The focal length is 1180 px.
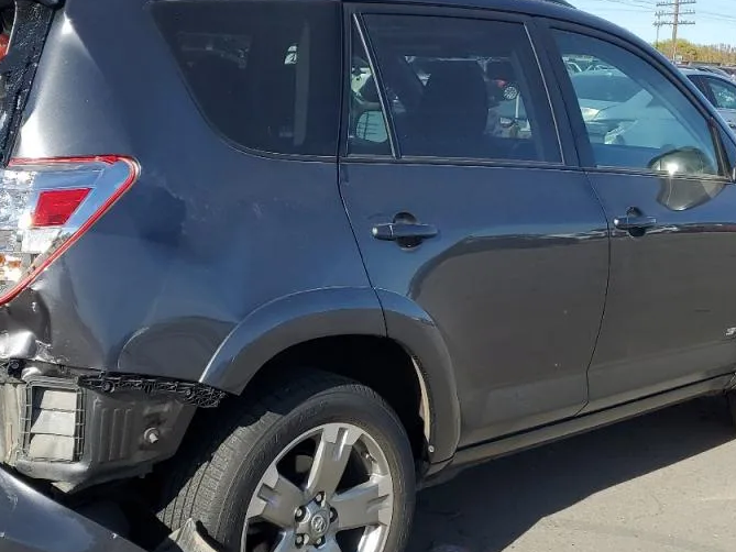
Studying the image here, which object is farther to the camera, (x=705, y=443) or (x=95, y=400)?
(x=705, y=443)

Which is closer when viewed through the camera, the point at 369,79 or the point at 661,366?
the point at 369,79

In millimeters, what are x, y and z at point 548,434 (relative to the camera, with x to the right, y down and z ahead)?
(603, 533, 4003)

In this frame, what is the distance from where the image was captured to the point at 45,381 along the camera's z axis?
2.68m

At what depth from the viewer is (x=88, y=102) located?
276 centimetres

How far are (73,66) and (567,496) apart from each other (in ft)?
9.06

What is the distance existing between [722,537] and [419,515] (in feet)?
3.59

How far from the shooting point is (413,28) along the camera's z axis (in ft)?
11.9

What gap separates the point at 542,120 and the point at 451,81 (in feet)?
1.33

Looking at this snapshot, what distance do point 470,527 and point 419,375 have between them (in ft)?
3.67

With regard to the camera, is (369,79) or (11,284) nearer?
(11,284)

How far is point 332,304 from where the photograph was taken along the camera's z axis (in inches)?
121

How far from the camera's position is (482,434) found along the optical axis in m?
3.72

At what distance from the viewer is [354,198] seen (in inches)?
127

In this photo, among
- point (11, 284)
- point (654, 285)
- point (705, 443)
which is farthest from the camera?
point (705, 443)

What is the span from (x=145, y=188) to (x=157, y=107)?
23 cm

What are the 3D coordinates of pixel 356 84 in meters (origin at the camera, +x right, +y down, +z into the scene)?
(-0.03, -0.55, 3.38)

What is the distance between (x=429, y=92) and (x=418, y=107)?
80 mm

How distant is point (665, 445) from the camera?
536 centimetres

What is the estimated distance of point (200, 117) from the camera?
2.94m

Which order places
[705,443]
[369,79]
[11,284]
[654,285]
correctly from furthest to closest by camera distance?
[705,443] → [654,285] → [369,79] → [11,284]

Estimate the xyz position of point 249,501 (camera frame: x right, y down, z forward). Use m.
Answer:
(-0.30, 0.57, 2.97)

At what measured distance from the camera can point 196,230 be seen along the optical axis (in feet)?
9.27
